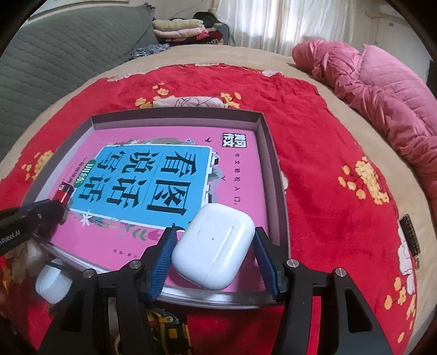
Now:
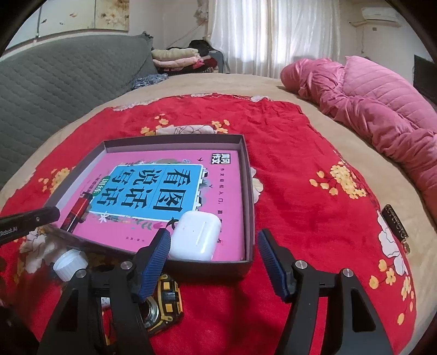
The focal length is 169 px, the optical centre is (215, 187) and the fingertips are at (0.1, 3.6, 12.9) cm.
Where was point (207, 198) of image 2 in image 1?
[219, 196]
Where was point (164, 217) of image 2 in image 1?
[162, 223]
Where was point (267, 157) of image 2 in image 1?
[288, 143]
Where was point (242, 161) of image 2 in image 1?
[262, 145]
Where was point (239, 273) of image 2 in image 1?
[260, 304]
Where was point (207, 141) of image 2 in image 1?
[216, 117]
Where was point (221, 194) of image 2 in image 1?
[238, 190]
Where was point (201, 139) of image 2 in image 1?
[209, 114]
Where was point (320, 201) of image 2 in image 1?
[348, 205]
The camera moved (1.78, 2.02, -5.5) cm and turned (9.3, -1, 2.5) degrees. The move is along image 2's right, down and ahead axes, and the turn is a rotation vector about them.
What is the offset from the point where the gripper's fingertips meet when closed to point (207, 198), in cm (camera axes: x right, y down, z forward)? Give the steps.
Same point in image 1: (219, 196)
Lens distortion: small
Corrected for the turn = (219, 196) rotated by (-9.3, 1, -2.5) degrees = (223, 224)
Parallax in y = 224 - 198 = 26 px
Pixels from centre = 224 - 187 = 37 px
Depth = (focal length · move down - pixels from centre · move ahead) / parallax = (169 · 2.02 - 37 · (-5.5)) / 26 = (341.38 - (-203.5)) / 26 = 544.88 / 26 = 21.0 cm
Right of the camera = (x - centre x) · depth / focal length = (207 - 215) · 21.0 / 169 = -1.0 cm
Down from the camera = (y - centre y) · depth / focal length = (198 - 187) · 21.0 / 169 = 1.4 cm
From the fingertips = (right, down, depth) - fingertips = (-1.0, 1.4, 21.0) - (0.1, 3.6, 12.9) = (-1.1, -2.2, 8.1) cm
Would the fingertips close on that exact spot? no
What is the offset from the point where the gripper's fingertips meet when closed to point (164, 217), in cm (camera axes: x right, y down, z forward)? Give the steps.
Same point in image 1: (162, 223)
Lens distortion: small
Corrected for the turn = (162, 223) rotated by (-9.3, 1, -2.5) degrees = (165, 255)
Parallax in y = 255 - 217 = 38 px
Pixels from centre = 255 - 187 = 68 px
Depth = (focal length · move down - pixels from centre · move ahead) / parallax = (169 · 2.02 - 68 · (-5.5)) / 38 = (341.38 - (-374)) / 38 = 715.38 / 38 = 18.8 cm
Right of the camera ≈ -5.9 cm
Down from the camera ≈ 3.5 cm
From the fingertips = (right, down, depth) - fingertips = (-5.9, 3.5, 18.8) - (0.1, 3.6, 12.9) = (-6.0, -0.1, 5.9) cm
Would the fingertips close on that exact spot? no
